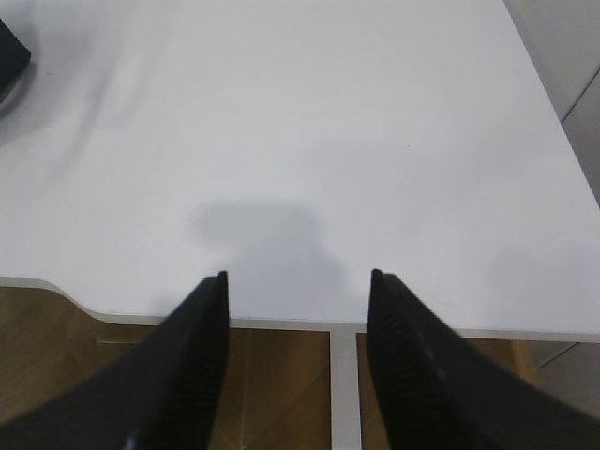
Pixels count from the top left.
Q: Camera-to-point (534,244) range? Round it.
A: approx. 38 cm
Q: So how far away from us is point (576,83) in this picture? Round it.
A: approx. 60 cm
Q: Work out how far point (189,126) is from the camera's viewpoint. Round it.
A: approx. 43 cm
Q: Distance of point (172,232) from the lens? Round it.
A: approx. 36 cm
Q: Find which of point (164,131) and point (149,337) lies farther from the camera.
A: point (164,131)
